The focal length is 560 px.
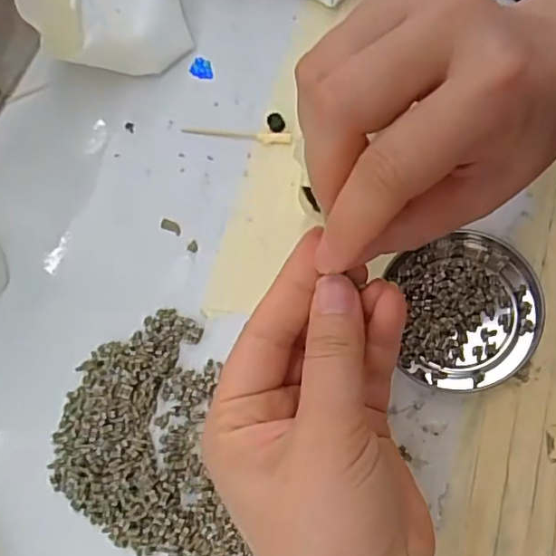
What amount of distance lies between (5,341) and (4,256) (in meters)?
0.043

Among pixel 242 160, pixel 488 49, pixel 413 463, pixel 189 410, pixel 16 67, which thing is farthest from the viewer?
pixel 16 67

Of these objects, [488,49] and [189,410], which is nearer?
[488,49]

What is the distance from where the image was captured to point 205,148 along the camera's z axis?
0.326 m

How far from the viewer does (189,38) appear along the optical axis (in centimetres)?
35.0

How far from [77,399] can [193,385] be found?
0.056 meters

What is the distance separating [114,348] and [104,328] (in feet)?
0.046

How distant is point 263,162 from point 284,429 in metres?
0.169

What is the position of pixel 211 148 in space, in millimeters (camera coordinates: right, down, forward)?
(-30, -66, 325)

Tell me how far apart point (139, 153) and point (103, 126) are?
0.026 meters

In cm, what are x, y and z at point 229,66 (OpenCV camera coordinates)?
(-2.1, -11.3, 34.1)

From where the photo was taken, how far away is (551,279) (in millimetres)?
254

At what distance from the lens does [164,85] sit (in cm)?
34.7

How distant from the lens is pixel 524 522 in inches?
8.41

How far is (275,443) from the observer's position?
0.601 ft

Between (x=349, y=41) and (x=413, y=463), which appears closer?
(x=349, y=41)

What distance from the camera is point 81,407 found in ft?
0.948

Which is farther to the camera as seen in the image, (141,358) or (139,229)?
(139,229)

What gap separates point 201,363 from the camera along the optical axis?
0.283 m

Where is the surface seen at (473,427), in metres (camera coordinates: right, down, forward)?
(0.090, 0.070, 0.240)

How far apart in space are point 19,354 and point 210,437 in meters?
0.157

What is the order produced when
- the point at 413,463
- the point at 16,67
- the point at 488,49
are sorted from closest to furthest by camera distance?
the point at 488,49, the point at 413,463, the point at 16,67

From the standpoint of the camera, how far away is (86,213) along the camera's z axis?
12.93 inches
